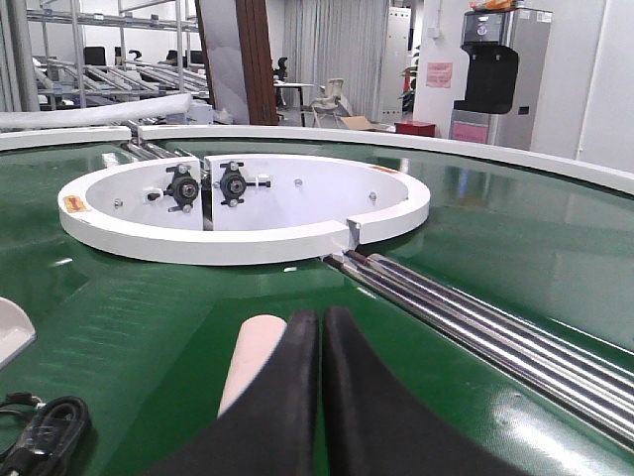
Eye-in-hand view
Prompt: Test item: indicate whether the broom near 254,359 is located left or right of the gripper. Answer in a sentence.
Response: In the photo, the broom near 254,359 is found to the left of the gripper.

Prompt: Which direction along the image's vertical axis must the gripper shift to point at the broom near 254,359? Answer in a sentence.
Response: Going by the hand-eye camera, the hand must shift toward the broom near 254,359 down.

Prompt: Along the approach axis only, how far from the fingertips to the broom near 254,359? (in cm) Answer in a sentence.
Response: The axial distance from the jaws to the broom near 254,359 is 18.4 cm.

